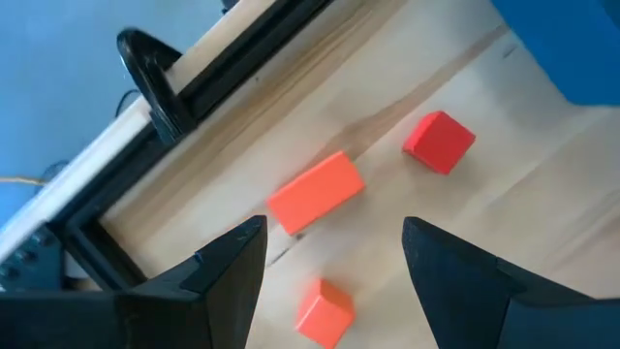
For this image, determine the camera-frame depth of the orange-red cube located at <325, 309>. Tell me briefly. 20.9 centimeters or so.
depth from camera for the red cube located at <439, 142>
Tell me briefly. Around 19.5 centimeters.
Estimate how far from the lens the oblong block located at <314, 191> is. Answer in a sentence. That's 20.1 centimeters.
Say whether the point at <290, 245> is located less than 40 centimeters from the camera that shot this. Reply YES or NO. YES
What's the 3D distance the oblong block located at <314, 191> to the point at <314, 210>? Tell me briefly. Looks like 1.3 centimeters.
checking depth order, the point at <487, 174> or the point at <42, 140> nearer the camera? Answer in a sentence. I'd say the point at <487, 174>.
